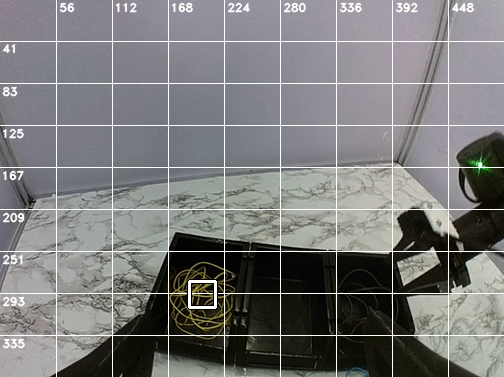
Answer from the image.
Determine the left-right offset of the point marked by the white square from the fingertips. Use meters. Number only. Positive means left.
+0.082
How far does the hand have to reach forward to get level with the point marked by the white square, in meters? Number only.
0.212
